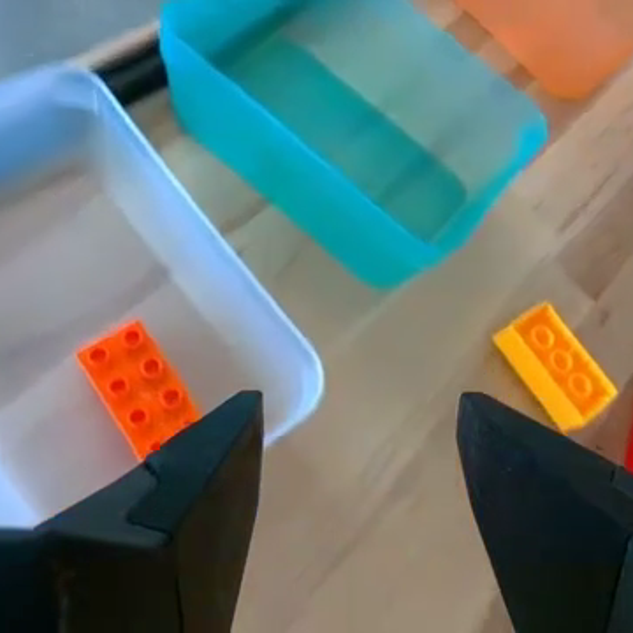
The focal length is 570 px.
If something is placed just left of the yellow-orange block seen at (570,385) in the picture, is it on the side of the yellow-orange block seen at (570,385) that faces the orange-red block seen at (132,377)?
Yes.
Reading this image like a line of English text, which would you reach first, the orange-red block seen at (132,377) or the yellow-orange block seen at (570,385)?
The orange-red block.
